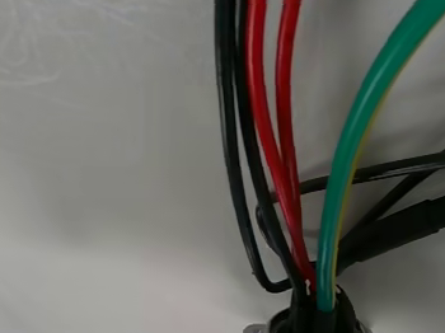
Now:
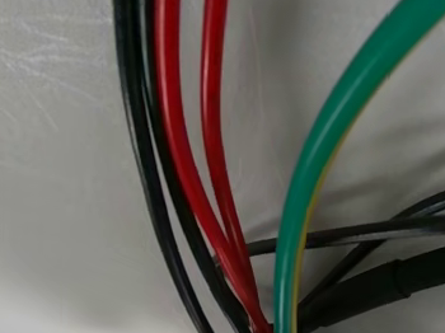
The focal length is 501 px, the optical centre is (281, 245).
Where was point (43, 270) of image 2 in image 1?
[101, 211]
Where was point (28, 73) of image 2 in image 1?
[118, 21]
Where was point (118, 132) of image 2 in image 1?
[190, 78]
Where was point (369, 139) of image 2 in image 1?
[412, 88]
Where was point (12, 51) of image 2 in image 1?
[106, 1]
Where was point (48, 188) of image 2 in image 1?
[119, 131]
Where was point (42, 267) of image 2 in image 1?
[100, 209]
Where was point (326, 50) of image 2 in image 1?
[382, 6]
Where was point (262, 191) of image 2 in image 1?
[313, 135]
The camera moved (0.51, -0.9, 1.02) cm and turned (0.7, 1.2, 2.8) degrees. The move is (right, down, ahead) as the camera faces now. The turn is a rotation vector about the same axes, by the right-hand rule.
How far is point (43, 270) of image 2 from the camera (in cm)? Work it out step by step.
Same point in image 1: (101, 211)
Lens distortion: small
With the camera's turn undone = (101, 211) rotated by (-0.7, -1.2, -2.8) degrees = (88, 226)
Disparity in x = 88 - 43 = 45 px
Pixels from centre = 88 - 281 = -193 px
Depth = (focal length × move right - pixels from centre × move ahead) / disparity = (501 × 0.51 - (-193) × 1.02) / 45 = (255.51 - (-196.86)) / 45 = 452.37 / 45 = 10.1 cm
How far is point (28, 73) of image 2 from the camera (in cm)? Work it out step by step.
Same point in image 1: (118, 21)
Lens distortion: small
With the camera's turn undone = (118, 21) rotated by (-0.7, -1.2, -2.8) degrees = (97, 35)
Disparity in x = 97 - 28 = 69 px
Pixels from centre = 97 - 281 = -184 px
Depth = (focal length × move right - pixels from centre × move ahead) / disparity = (501 × 0.51 - (-184) × 1.02) / 69 = (255.51 - (-187.68)) / 69 = 443.19 / 69 = 6.4 cm
